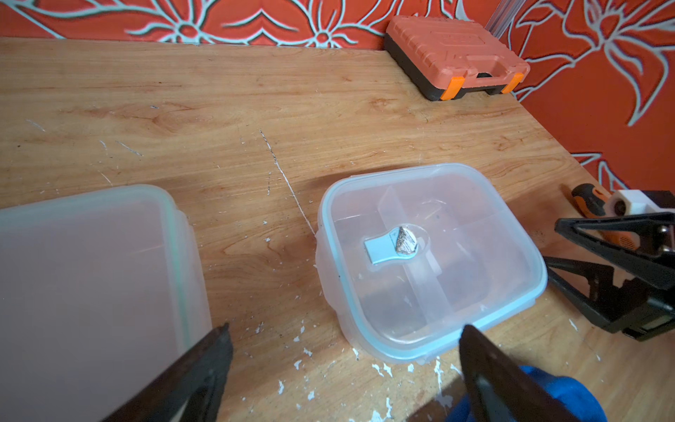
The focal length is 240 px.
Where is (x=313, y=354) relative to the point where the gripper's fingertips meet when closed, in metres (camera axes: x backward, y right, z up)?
(-0.102, -0.024, -0.067)

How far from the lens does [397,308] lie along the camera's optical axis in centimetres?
23.3

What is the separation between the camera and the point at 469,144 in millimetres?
404

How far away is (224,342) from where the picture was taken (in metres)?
0.093

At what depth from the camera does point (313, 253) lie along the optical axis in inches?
9.54

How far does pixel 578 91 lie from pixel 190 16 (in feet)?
2.458

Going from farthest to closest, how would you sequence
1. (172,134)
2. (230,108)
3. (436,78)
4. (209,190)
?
(436,78), (230,108), (172,134), (209,190)

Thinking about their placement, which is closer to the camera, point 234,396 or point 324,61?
point 234,396

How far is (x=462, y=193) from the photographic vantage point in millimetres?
266

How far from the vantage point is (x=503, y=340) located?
0.792 ft

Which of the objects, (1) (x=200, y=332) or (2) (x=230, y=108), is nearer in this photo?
(1) (x=200, y=332)

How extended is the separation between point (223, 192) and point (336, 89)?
24.8 cm

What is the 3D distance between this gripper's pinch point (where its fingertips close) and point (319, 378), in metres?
0.126

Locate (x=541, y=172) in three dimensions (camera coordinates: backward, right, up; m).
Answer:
(-0.412, 0.349, 0.051)

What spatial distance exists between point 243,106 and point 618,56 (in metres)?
0.668

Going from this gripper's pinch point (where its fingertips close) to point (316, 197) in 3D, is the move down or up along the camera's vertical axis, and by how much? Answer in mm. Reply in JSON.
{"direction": "up", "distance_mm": 58}

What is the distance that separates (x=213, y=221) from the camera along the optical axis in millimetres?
235

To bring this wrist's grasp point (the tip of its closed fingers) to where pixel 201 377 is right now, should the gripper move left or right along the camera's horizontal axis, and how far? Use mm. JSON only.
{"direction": "left", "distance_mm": 47}

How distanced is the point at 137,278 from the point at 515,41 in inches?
32.64

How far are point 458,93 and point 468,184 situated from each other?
0.270 meters

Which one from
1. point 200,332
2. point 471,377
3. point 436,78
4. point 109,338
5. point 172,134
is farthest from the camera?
point 436,78

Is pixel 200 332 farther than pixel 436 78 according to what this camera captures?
No

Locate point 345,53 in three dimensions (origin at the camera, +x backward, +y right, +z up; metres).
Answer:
(-0.457, 0.007, 0.271)

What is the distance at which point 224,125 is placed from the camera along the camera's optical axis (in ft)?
0.982

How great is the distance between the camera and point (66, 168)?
22.6 centimetres

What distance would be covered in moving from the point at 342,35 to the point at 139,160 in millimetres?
422

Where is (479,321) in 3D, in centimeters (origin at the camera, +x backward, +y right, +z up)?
(-18.4, 10.7, -8.5)
